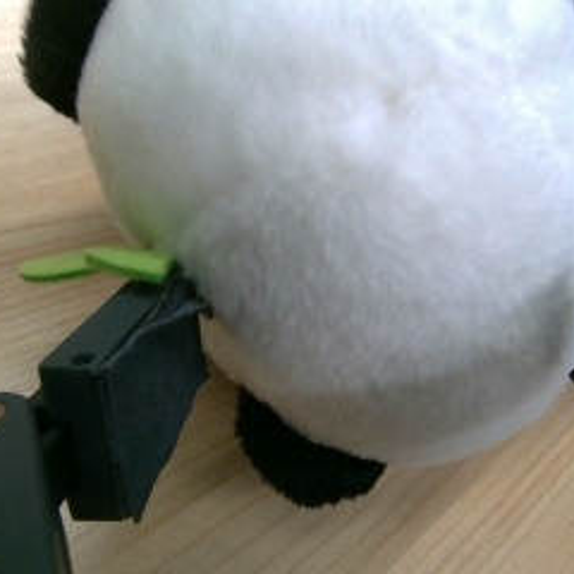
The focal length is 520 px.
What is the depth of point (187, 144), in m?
0.099
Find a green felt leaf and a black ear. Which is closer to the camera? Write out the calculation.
Green felt leaf: at (144, 266), depth ~ 9.1 cm
Black ear: at (312, 472), depth ~ 13.1 cm
Depths: 9.1 < 13.1
Answer: green felt leaf
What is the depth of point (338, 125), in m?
0.095
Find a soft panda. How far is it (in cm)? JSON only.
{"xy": [386, 161], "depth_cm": 9.5}
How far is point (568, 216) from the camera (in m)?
0.105
